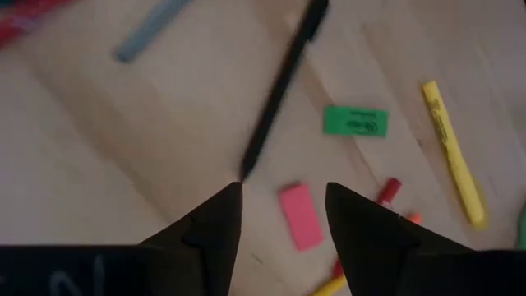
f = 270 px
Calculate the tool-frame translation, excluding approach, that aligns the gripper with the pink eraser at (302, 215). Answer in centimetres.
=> Right 1.6 cm / down 5.1 cm
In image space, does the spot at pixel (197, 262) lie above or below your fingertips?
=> Below
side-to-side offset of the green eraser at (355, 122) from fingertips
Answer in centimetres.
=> Right 5.4 cm
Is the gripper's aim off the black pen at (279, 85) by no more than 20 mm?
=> No
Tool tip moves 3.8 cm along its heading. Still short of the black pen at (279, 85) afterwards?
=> Yes
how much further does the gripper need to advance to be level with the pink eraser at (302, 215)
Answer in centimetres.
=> 6.2 cm
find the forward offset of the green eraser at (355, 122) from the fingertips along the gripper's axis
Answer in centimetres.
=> 8.8 cm
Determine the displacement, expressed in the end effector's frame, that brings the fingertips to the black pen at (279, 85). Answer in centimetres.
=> Left 0.1 cm / up 3.6 cm / forward 8.0 cm
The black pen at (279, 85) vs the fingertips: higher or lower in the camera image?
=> Higher
